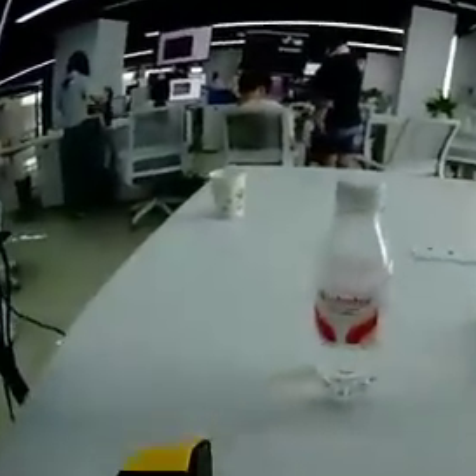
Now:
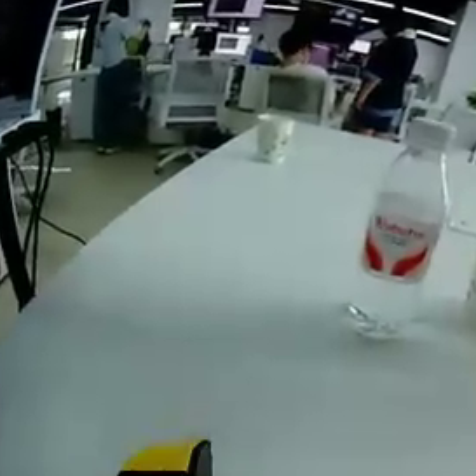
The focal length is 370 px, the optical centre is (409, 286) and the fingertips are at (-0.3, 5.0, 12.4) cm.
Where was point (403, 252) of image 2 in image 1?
[353, 320]
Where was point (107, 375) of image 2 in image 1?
[103, 473]
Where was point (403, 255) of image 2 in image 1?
[354, 323]
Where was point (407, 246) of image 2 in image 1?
[355, 315]
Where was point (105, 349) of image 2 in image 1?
[97, 447]
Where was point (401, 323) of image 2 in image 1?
[372, 377]
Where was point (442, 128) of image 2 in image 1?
[369, 188]
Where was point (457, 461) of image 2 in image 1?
out of view
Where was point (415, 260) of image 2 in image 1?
[368, 326]
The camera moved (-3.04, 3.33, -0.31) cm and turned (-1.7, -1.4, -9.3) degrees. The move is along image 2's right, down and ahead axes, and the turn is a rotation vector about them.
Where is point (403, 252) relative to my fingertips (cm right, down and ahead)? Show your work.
Same point in image 1: (353, 320)
Lens distortion: small
Without the rotation = (353, 320) rotated by (1.7, 1.4, 9.3) degrees = (358, 300)
Disparity in y = 300 − 252 = 48 px
Pixels from centre = 300 − 286 = 14 px
Depth = (focal length × move down − pixels from centre × move ahead) / disparity = (370 × 3.33 − 14 × (-0.31)) / 48 = (1232.1 − (-4.34)) / 48 = 1236.44 / 48 = 25.8 cm
Right of the camera = (x − centre x) × depth / focal length = (403 − 409) × 25.8 / 370 = -0.4 cm
Down from the camera = (y − centre y) × depth / focal length = (252 − 286) × 25.8 / 370 = -2.4 cm
Offset = (right, down, depth) − fingertips = (-0.4, -2.4, 25.8) − (-0.3, 5.0, 12.4) = (-0.1, -7.4, 13.4) cm
If I closed now, would that point be between the fingertips? no
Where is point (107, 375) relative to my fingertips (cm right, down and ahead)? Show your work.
Same point in image 1: (103, 473)
Lens distortion: too large to triangulate
Depth ≈ 18.6 cm
Right of the camera ≈ -21.0 cm
Down from the camera ≈ 6.2 cm
Offset = (right, down, depth) − fingertips = (-21.0, 6.2, 18.6) − (-0.3, 5.0, 12.4) = (-20.7, 1.2, 6.2) cm
If I closed now, would that point be between the fingertips? no
